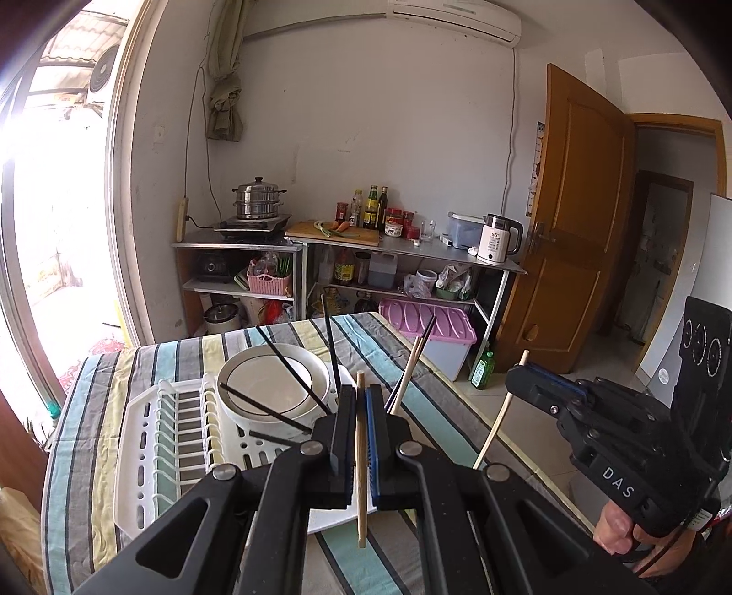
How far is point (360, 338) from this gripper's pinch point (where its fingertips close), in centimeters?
47.7

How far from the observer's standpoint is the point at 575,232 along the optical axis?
3.961ft

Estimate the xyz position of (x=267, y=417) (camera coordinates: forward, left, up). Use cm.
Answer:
(30.5, 11.2, -11.4)

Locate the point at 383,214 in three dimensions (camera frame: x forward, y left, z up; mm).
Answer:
(1551, -120, 617)

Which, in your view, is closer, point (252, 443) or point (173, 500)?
point (173, 500)

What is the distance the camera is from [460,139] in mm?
1346

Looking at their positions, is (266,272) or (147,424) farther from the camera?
(266,272)

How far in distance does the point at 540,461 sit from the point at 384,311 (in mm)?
1200

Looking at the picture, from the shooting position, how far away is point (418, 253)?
1253 mm

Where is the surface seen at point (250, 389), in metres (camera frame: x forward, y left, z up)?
(0.356, 0.153, -0.094)

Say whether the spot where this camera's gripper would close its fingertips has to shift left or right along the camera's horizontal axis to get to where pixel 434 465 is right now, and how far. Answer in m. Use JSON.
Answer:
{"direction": "right", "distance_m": 0.021}

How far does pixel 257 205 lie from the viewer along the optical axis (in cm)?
128.9

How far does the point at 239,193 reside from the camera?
1258 mm

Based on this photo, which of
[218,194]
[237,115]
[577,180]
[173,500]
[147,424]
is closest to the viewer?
[173,500]

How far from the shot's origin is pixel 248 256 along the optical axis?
146.4cm

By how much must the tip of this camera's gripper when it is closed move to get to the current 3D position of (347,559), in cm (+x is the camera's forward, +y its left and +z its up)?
(9.2, 1.6, -22.3)

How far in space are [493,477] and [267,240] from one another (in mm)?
1388

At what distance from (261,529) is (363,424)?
65 mm

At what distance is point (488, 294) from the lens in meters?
1.540

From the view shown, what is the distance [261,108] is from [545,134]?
1.623m

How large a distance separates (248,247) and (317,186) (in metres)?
0.609

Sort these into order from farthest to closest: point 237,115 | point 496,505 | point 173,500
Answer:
1. point 237,115
2. point 173,500
3. point 496,505

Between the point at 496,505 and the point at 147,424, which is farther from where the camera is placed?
the point at 147,424

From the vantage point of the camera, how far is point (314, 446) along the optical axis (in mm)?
80

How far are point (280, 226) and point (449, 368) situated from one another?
1.204 meters

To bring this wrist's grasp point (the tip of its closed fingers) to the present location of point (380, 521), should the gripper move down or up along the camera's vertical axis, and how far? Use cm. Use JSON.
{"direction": "down", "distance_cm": 20.1}

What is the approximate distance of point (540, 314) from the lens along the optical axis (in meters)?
1.480
